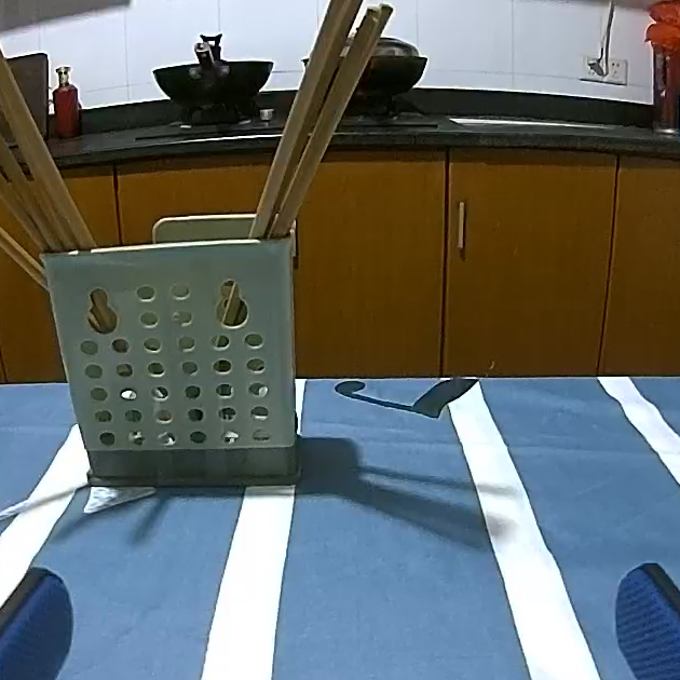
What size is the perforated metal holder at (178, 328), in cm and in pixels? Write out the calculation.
Real size ≈ 15.7 cm
Opposite edges: (166, 218), (173, 485)
Apparent size = √((173 - 166)² + (485 - 218)²) = 267 px
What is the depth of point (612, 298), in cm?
156.5
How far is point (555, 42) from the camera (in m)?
1.802
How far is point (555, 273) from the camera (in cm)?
154.0
